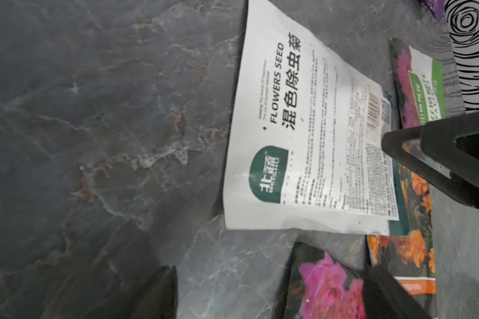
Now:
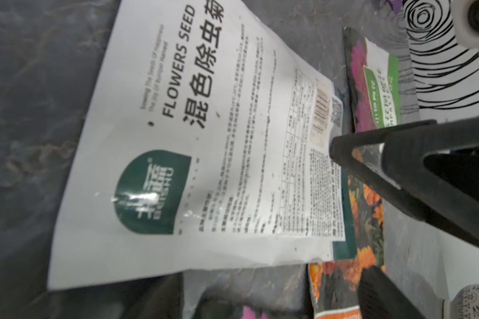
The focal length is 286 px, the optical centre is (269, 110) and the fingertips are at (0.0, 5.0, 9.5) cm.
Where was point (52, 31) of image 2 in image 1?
[213, 59]
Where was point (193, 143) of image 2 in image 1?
[288, 140]
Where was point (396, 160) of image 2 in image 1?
[431, 142]
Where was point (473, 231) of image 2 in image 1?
out of view
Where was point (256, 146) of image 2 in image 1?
[327, 141]
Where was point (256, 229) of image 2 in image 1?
[331, 205]
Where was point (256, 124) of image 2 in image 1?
[327, 125]
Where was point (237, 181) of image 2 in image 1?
[317, 168]
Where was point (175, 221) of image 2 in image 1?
[281, 194]
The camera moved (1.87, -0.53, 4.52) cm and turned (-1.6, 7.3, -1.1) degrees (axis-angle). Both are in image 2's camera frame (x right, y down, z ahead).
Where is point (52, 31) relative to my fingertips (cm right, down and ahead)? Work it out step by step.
Same point in image 1: (213, 59)
Lens distortion: small
Corrected for the turn = (213, 59) rotated by (1.6, -7.3, 1.1) degrees = (175, 47)
Parallax in x = 175 - 52 = 123 px
Pixels from centre = 175 - 269 = -94 px
Depth = (focal length * move right - pixels from centre * move ahead) / parallax = (286 * 1.87 - (-94) * 4.52) / 123 = (534.82 - (-424.88)) / 123 = 959.7 / 123 = 7.8 cm
Right of the camera ~ -5.9 cm
Down from the camera ~ -2.0 cm
Offset = (right, down, depth) - fingertips = (-5.9, -2.0, 7.8) - (0.0, 5.0, 9.5) = (-5.9, -7.0, -1.7) cm
Between the fingers? no
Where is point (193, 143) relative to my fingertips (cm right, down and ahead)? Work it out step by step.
Same point in image 1: (288, 140)
Lens distortion: small
Corrected for the turn = (288, 140) rotated by (1.6, -7.3, 1.1) degrees = (251, 132)
Parallax in x = 251 - 193 = 58 px
Pixels from centre = 251 - 269 = -18 px
Depth = (focal length * move right - pixels from centre * move ahead) / parallax = (286 * 1.87 - (-18) * 4.52) / 58 = (534.82 - (-81.36)) / 58 = 616.18 / 58 = 10.6 cm
Right of the camera = (x - centre x) * depth / focal length = (193 - 269) * 10.6 / 286 = -2.8 cm
Down from the camera = (y - centre y) * depth / focal length = (143 - 110) * 10.6 / 286 = 1.2 cm
Offset = (right, down, depth) - fingertips = (-2.8, 1.2, 10.6) - (0.0, 5.0, 9.5) = (-2.8, -3.8, 1.1) cm
Between the fingers? no
